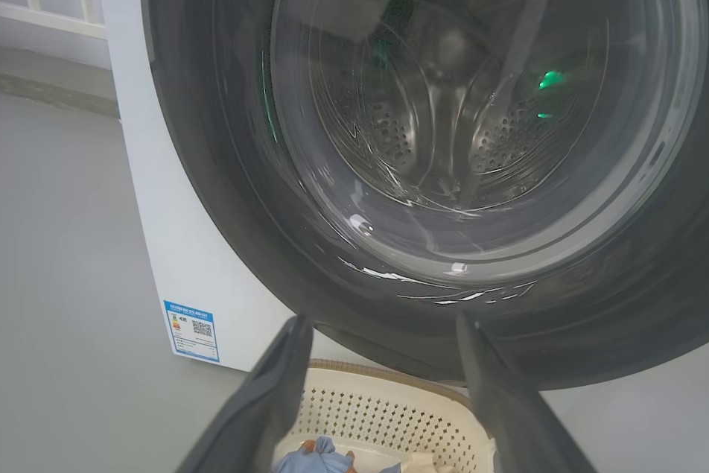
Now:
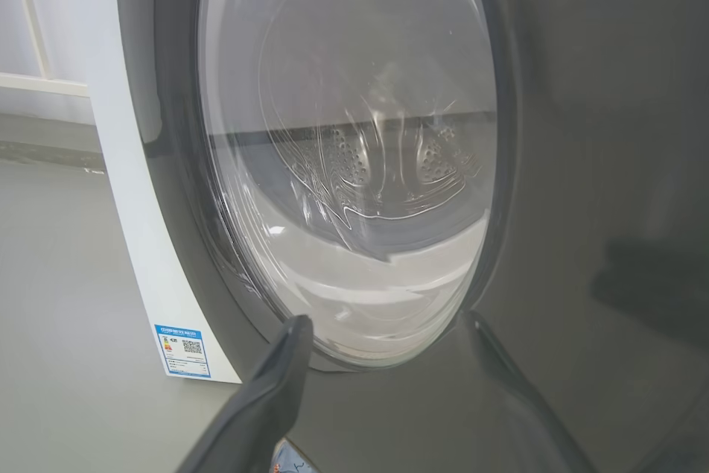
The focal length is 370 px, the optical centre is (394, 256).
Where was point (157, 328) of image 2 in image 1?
[166, 304]
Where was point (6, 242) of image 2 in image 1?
[30, 188]
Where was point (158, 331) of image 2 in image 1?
[167, 308]
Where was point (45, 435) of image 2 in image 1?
[40, 402]
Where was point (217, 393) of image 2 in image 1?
[224, 378]
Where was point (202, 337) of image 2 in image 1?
[213, 319]
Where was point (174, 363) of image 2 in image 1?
[182, 342]
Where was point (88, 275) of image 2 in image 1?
[107, 232]
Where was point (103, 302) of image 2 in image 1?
[118, 263]
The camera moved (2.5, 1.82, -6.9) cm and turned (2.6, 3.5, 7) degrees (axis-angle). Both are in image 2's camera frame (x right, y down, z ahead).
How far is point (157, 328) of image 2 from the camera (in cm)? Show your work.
Same point in image 1: (166, 304)
Lens distortion: small
With the camera's turn undone = (166, 304) rotated by (-2.6, -3.5, -7) degrees = (140, 354)
Parallax in y = 354 - 328 = 26 px
Pixels from centre = 354 - 256 = 98 px
Depth = (focal length * move down - pixels from centre * move ahead) / parallax = (370 * 1.82 - 98 * (-6.9)) / 26 = (673.4 - (-676.2)) / 26 = 1349.6 / 26 = 51.9 cm
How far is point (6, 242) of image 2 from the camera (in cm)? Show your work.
Same point in image 1: (30, 188)
Lens distortion: too large to triangulate
Estimated depth ≈ 80.1 cm
